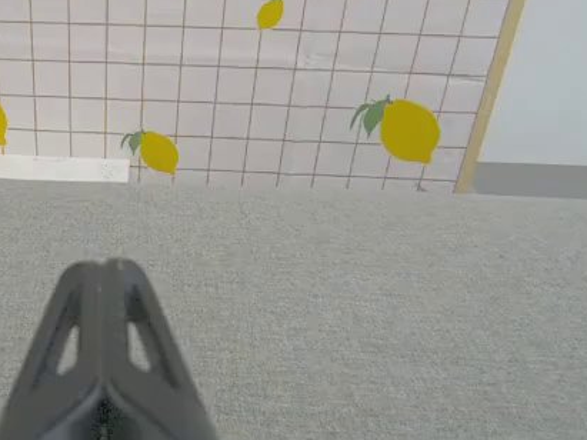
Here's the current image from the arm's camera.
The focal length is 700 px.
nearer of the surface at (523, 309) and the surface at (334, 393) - The surface at (334, 393).
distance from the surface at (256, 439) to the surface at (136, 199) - 20.8 centimeters.
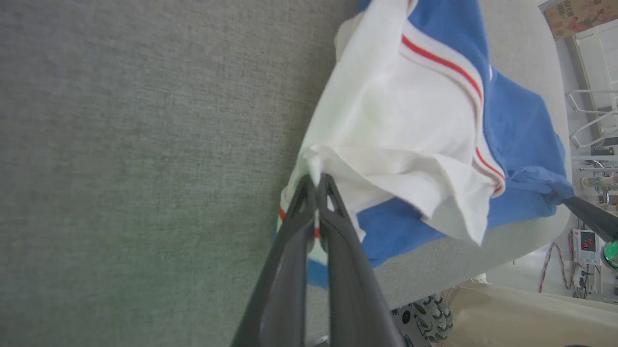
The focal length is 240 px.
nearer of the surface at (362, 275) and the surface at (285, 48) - The surface at (362, 275).
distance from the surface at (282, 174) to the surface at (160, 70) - 6.4 centimeters.
